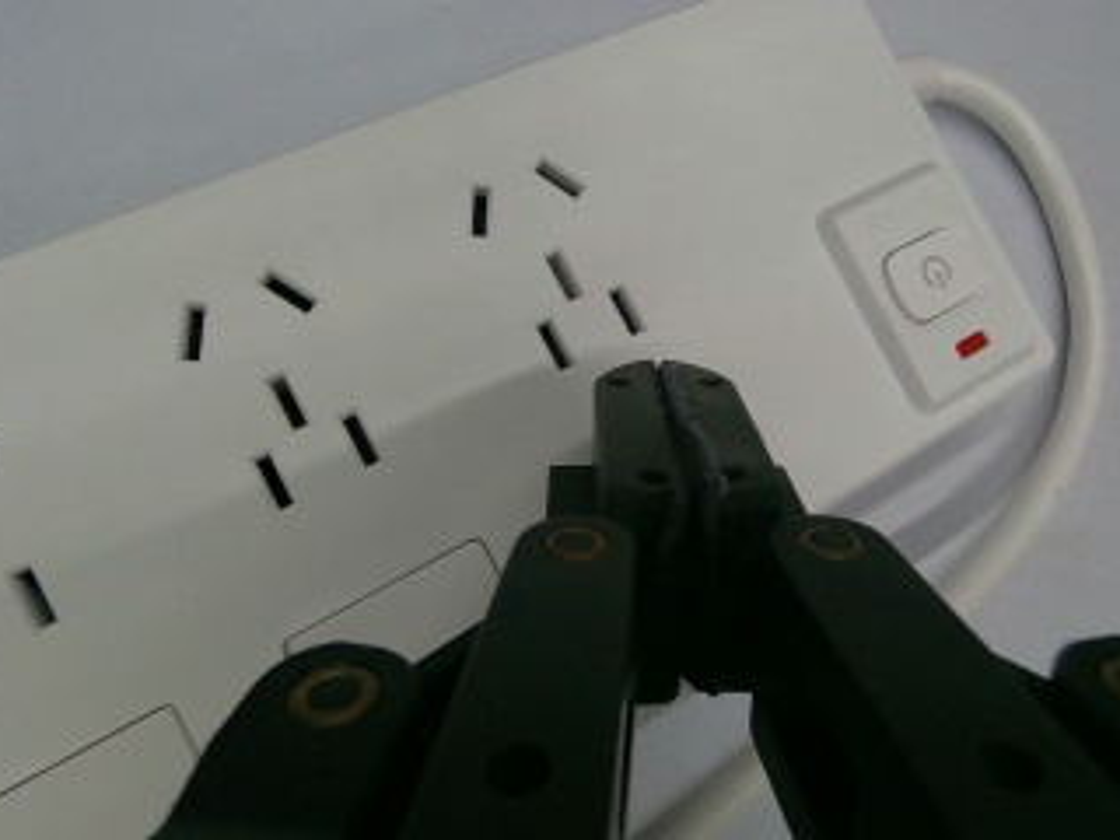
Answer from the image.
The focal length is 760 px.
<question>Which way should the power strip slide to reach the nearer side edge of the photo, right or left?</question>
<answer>left</answer>
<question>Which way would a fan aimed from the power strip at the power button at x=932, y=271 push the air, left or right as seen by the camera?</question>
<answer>right</answer>
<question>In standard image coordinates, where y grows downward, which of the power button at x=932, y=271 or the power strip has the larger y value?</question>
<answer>the power strip</answer>
